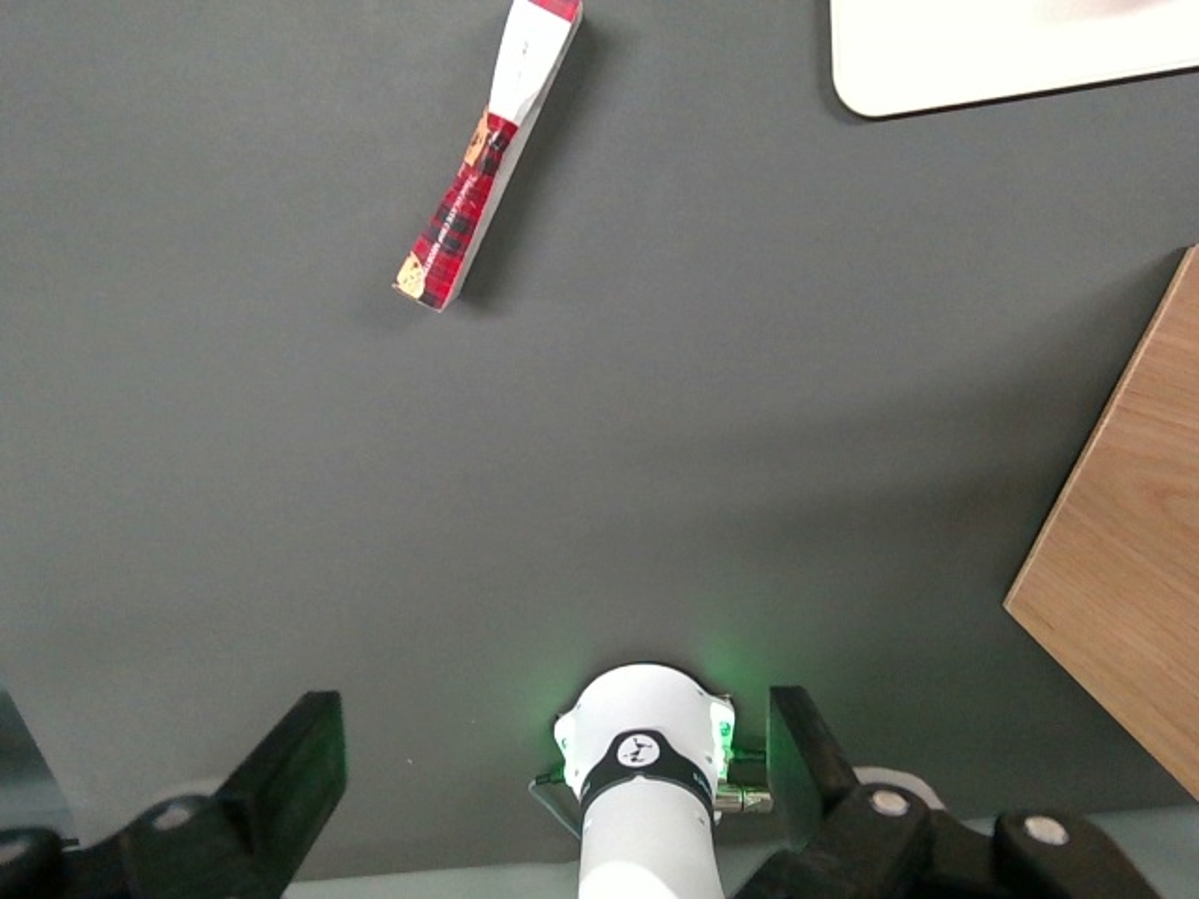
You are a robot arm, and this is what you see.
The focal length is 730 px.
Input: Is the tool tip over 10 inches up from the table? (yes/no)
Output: Yes.
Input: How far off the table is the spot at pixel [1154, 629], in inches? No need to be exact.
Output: 7 inches.
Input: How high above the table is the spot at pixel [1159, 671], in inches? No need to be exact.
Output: 8 inches.
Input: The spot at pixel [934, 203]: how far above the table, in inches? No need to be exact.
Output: 0 inches.
